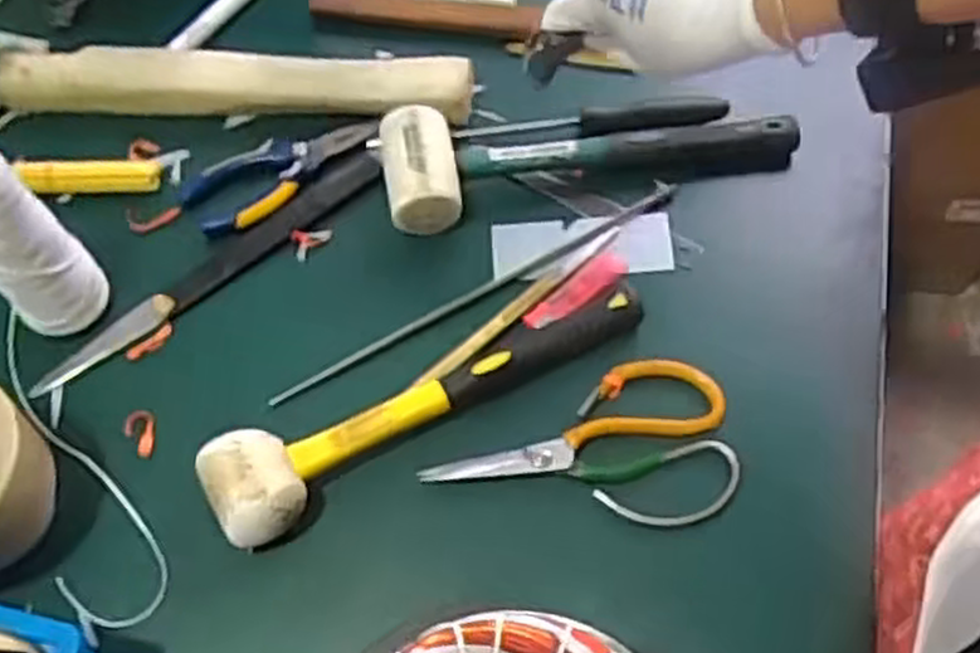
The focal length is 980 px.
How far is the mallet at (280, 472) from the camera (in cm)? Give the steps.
Opposite edges: (209, 509), (636, 295)
Physical size ≈ 28.4 cm
Size in the image = sqrt((636 - 209)^2 + (509 - 295)^2) = 478 px
Distance from the camera = focal length * physical size / size in the image = 980 * 28.4 / 478 = 58.2 cm
